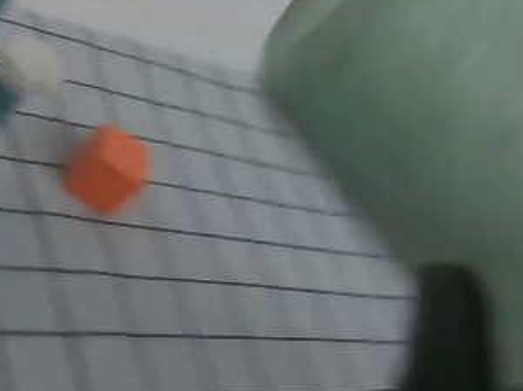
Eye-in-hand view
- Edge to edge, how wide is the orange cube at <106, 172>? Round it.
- The estimated width of the orange cube at <106, 172> is 5 centimetres.
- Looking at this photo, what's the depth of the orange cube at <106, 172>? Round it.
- Relative to the camera, the orange cube at <106, 172> sits at a depth of 67 centimetres.
